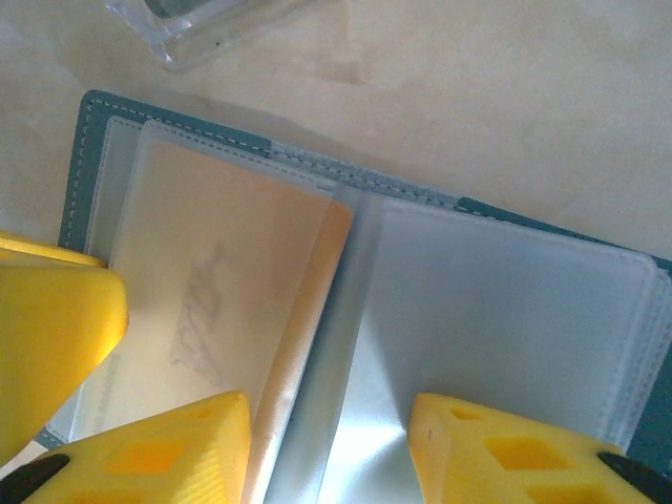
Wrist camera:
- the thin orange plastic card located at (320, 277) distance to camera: 0.089m.
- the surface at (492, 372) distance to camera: 0.081m.
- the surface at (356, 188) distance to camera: 0.089m.
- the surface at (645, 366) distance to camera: 0.076m.
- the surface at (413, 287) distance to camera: 0.084m.
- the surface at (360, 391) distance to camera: 0.088m.
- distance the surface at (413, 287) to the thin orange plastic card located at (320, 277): 0.020m.
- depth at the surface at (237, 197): 0.094m.
